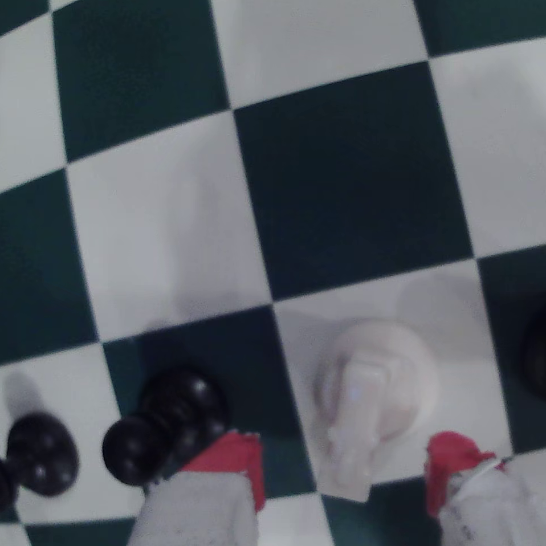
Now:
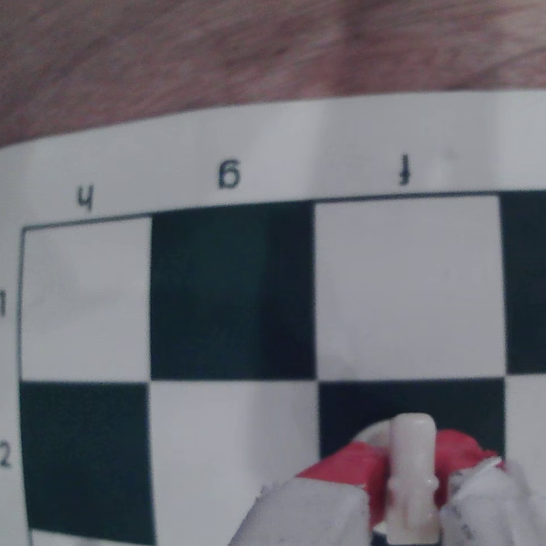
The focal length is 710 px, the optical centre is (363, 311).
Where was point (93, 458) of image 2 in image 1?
out of view
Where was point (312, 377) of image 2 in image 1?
[45, 9]
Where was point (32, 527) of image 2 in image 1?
out of view
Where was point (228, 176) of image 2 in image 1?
out of view
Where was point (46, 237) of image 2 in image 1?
out of view
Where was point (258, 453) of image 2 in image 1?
[9, 88]
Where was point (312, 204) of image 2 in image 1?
out of view
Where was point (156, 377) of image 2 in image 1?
out of view
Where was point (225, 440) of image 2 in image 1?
out of view
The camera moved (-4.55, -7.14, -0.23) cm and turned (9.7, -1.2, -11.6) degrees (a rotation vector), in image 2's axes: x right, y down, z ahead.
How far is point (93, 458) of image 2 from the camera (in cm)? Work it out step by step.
Same point in image 1: out of view, so can't triangulate
Depth by eye ≈ 14.9 cm
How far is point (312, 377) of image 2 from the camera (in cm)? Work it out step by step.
Same point in image 1: (45, 9)
Lens distortion: too large to triangulate
Depth by eye ≈ 14.3 cm
